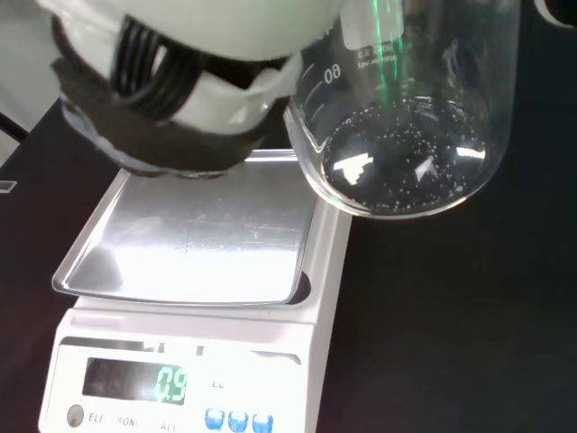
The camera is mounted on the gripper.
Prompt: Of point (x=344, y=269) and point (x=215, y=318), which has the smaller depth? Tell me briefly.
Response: That would be point (x=215, y=318).

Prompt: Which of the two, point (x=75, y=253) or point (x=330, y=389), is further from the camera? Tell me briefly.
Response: Point (x=75, y=253), it's more distant.

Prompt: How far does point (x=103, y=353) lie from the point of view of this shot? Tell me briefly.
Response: It's 15.4in away.

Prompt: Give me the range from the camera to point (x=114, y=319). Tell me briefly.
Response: Around 15.8in.

